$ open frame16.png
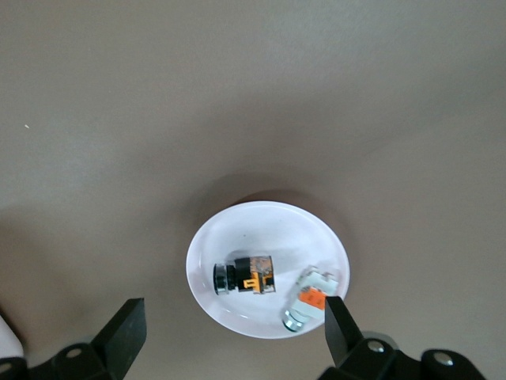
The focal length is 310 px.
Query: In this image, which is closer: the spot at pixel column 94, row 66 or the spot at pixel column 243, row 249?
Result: the spot at pixel column 94, row 66
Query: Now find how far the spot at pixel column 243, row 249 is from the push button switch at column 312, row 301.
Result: about 97 millimetres
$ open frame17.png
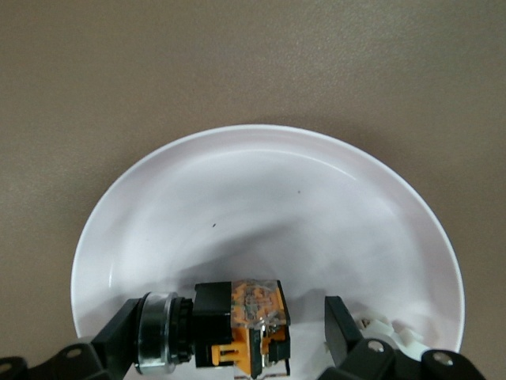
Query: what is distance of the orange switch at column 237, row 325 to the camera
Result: about 125 millimetres
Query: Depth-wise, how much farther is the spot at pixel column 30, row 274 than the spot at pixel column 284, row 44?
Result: about 37 millimetres
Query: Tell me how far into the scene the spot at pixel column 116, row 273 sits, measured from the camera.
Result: about 155 millimetres
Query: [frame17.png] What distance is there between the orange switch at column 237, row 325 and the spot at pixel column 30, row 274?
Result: about 128 millimetres
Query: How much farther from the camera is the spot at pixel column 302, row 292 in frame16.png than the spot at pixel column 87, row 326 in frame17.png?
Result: 189 millimetres
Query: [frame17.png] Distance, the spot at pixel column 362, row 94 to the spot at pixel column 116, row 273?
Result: about 147 millimetres
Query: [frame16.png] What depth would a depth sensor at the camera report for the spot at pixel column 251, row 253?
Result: about 359 millimetres
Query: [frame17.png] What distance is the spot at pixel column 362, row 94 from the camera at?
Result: about 135 millimetres
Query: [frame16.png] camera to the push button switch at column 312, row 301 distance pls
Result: about 341 millimetres
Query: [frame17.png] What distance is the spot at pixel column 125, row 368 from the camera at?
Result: about 128 millimetres
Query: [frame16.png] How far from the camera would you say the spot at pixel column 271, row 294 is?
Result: about 376 millimetres
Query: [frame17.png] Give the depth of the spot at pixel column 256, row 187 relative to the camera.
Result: about 144 millimetres
